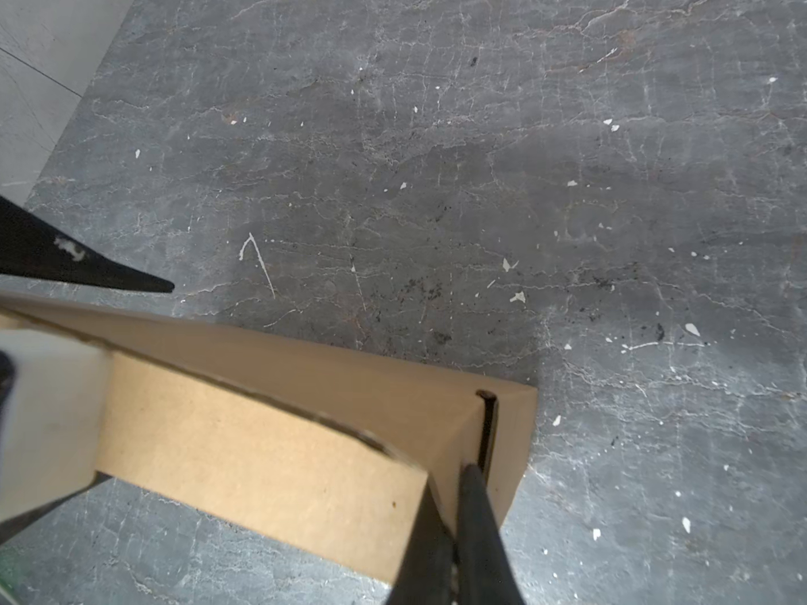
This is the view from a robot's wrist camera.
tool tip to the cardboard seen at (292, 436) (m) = 0.042
